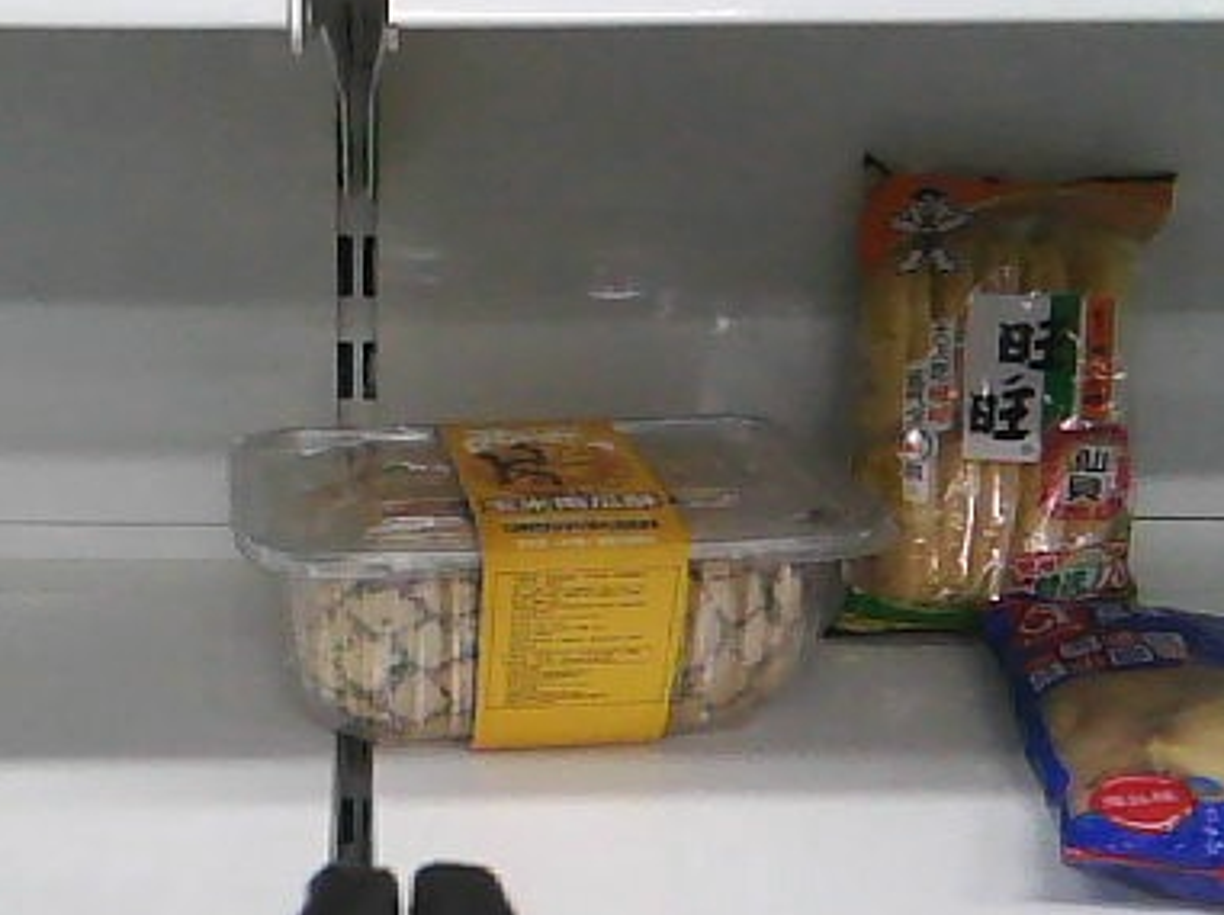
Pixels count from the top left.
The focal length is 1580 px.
### If the camera rolled a half turn around its lens axis, which side of the image would the snack packet at x=997, y=280 be on, right or left?
left

### If a gripper meant to grasp the leftmost of the snack packet at x=997, y=280 or the yellow label at x=583, y=531 in the image slipped onto the other one, which did it end up grasping?
the snack packet

